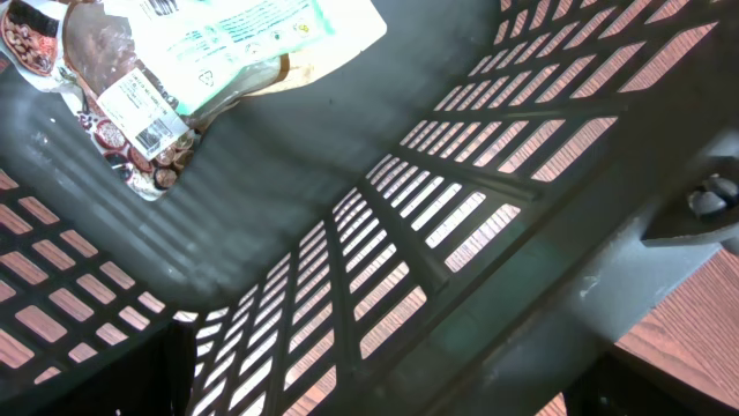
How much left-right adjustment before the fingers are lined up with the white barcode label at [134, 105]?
Best guess: 6.1in to the left.
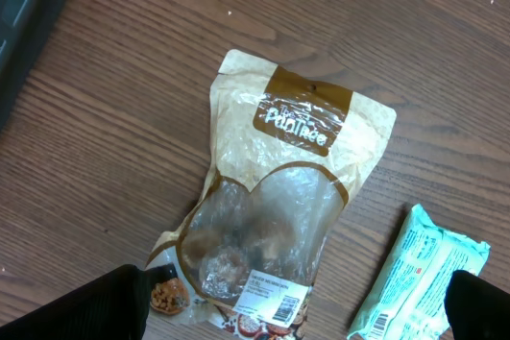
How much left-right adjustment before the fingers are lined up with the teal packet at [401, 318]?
Best guess: 3.6in to the right.
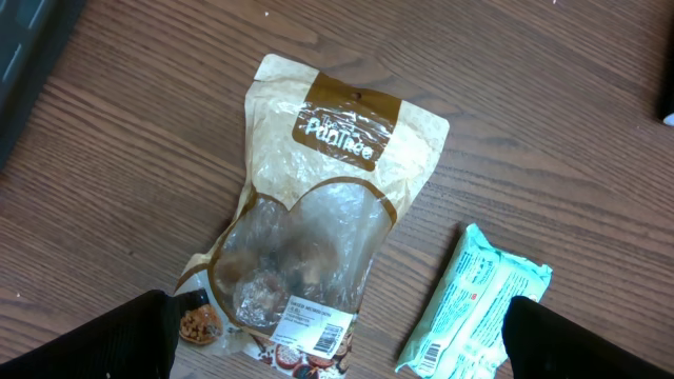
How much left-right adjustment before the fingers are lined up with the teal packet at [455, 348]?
Best guess: 3.6in to the right.
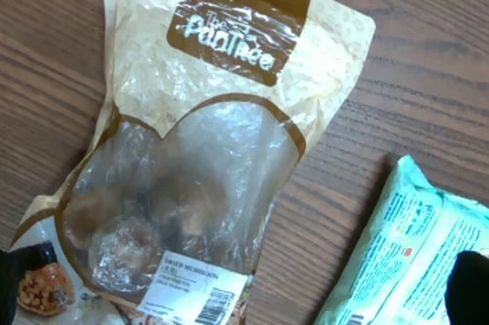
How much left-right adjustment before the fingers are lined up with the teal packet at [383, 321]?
Best guess: 3.6in to the right.
